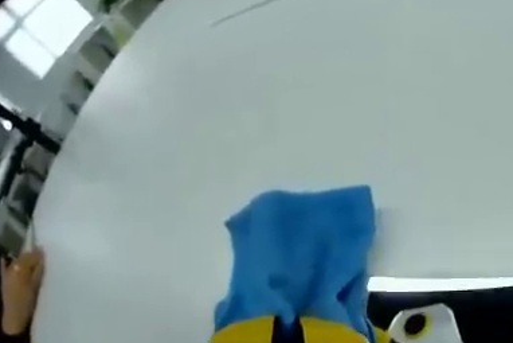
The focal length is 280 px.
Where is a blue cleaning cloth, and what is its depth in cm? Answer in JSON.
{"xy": [301, 244], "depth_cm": 11.3}
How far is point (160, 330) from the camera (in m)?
0.176
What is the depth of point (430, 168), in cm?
14.1
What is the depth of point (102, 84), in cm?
60.9
